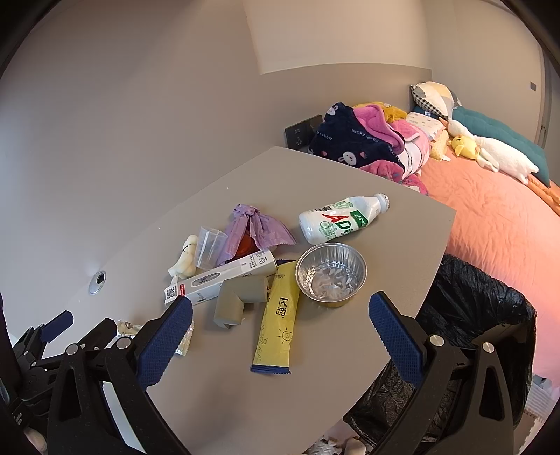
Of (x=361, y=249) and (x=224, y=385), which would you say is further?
(x=361, y=249)

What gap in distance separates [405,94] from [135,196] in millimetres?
1692

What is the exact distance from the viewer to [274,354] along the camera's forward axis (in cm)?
19.8

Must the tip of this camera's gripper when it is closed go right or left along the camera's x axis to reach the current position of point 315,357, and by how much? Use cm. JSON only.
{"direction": "right", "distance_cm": 3.7}

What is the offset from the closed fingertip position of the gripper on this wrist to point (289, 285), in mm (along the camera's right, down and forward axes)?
(9, 21, 118)

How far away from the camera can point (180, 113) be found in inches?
14.32

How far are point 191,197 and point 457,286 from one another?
639 mm

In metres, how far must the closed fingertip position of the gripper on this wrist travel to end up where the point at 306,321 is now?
0.127

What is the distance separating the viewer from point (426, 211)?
31.4 cm

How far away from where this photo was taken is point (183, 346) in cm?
21.8

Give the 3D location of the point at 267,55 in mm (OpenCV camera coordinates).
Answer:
(-34, -470, 415)

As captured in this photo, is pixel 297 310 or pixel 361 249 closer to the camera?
pixel 297 310

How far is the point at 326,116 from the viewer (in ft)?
1.857

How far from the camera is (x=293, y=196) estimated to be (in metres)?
0.402

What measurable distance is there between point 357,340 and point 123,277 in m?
0.414

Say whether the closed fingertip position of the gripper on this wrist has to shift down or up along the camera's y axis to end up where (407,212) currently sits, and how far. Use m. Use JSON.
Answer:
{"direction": "up", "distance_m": 0.076}

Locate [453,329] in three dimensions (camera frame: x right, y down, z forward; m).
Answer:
(0.444, 0.240, 0.377)

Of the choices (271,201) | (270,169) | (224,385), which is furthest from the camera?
(270,169)

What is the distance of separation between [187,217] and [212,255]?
168 millimetres

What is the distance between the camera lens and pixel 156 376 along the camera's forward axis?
0.062 meters

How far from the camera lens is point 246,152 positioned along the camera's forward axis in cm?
52.6

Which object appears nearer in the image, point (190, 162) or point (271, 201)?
point (271, 201)

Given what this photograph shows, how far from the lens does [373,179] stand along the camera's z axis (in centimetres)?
39.7

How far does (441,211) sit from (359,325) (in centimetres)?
26.3

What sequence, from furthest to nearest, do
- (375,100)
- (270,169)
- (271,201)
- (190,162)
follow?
(375,100), (270,169), (190,162), (271,201)

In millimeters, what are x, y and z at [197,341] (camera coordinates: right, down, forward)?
(-106, 134, 236)

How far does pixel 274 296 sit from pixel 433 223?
0.282 metres
